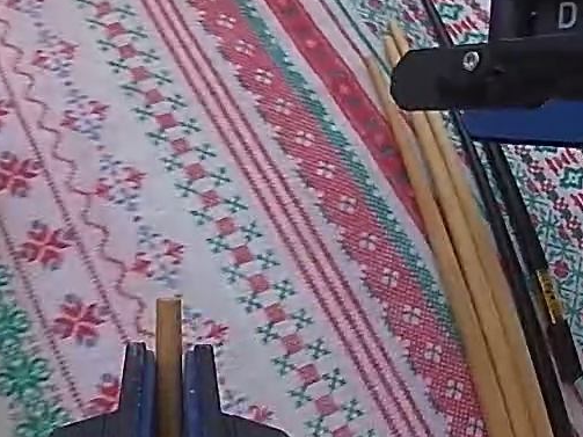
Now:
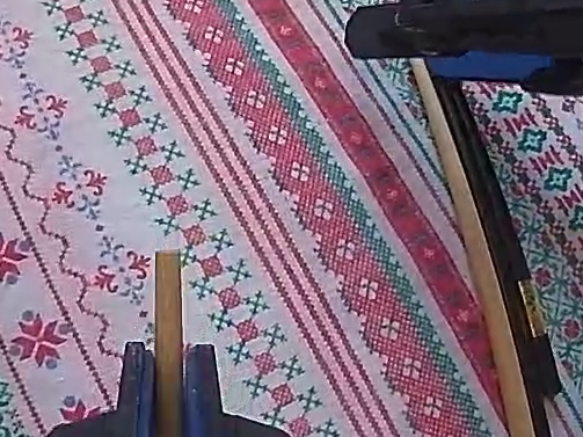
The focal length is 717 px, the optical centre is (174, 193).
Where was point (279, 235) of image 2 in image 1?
[305, 228]
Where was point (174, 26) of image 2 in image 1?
[207, 39]
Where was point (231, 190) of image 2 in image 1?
[260, 187]
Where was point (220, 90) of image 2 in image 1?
[250, 98]
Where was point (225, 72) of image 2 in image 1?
[255, 81]
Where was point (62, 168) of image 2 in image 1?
[103, 165]
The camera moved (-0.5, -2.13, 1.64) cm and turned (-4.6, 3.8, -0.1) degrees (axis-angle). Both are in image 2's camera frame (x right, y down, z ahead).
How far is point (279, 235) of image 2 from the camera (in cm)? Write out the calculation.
In image 1: (305, 228)
Lens distortion: small
Corrected for the turn = (305, 228) rotated by (4.6, -3.8, 0.1) degrees = (256, 171)
Disparity in y = 171 - 235 = -64 px
Pixels from centre = 171 - 193 = -22 px
Depth = (focal length * move down - pixels from centre * move ahead) / disparity = (717 * (-2.13) - (-22) * 1.64) / (-64) = (-1527.21 - (-36.08)) / (-64) = -1491.13 / (-64) = 23.3 cm
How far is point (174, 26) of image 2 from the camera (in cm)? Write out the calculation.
In image 1: (207, 39)
Lens distortion: small
Corrected for the turn = (207, 39) rotated by (4.6, -3.8, 0.1) degrees = (160, -22)
Disparity in y = -22 - 26 = -48 px
Pixels from centre = -22 - 193 = -215 px
Depth = (focal length * move down - pixels from centre * move ahead) / disparity = (717 * (-2.13) - (-215) * 1.64) / (-48) = (-1527.21 - (-352.6)) / (-48) = -1174.61 / (-48) = 24.5 cm
